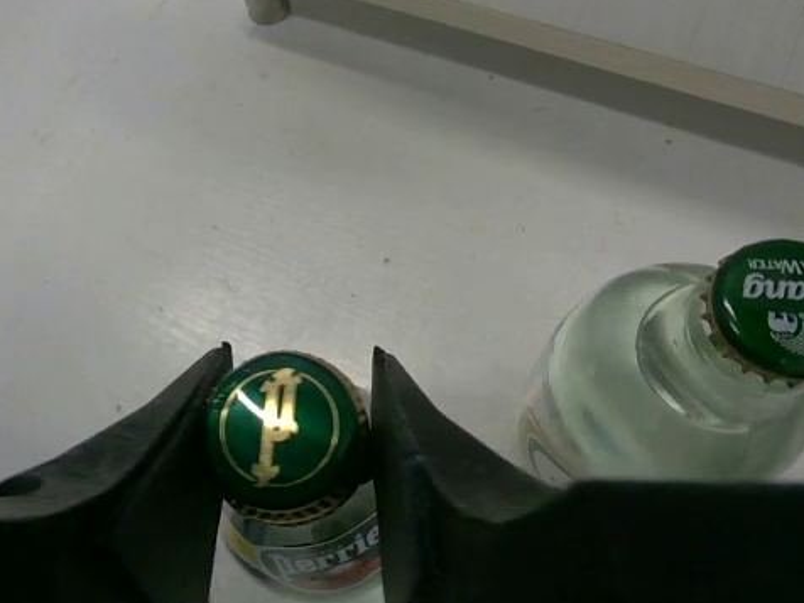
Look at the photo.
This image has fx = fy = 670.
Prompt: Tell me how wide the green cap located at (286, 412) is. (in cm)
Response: About 2.8 centimetres

